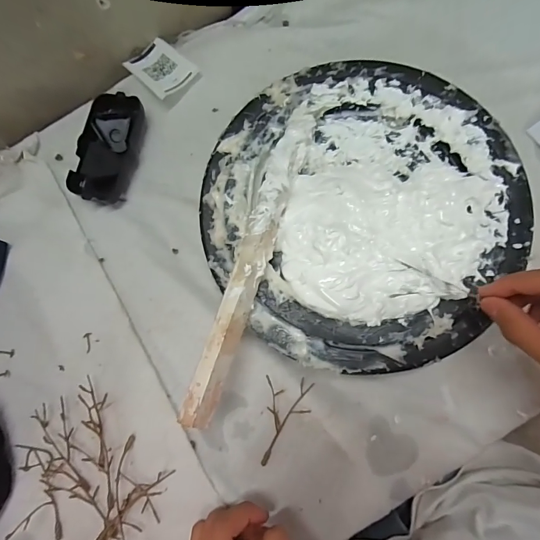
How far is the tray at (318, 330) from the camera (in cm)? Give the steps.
Opposite edges: (199, 216), (534, 216)
Real span: about 30.0 cm
Span in the image = 534 - 199 = 335 px
Focal length: about 360 px
Depth = focal length * real span / span in the image = 360 * 30.0 / 335 = 32.2 cm
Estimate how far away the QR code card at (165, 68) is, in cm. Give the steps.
Opposite edges: (122, 64), (198, 72)
Real span: about 8.2 cm
Span in the image = sqrt((198 - 122)^2 + (72 - 64)^2) = 76 px
Depth = focal length * real span / span in the image = 360 * 8.2 / 76 = 38.8 cm
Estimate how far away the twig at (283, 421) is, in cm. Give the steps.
Opposite edges: (267, 375), (262, 466)
Real span: about 7.9 cm
Span in the image = sqrt((267 - 262)^2 + (466 - 375)^2) = 91 px
Depth = focal length * real span / span in the image = 360 * 7.9 / 91 = 31.3 cm
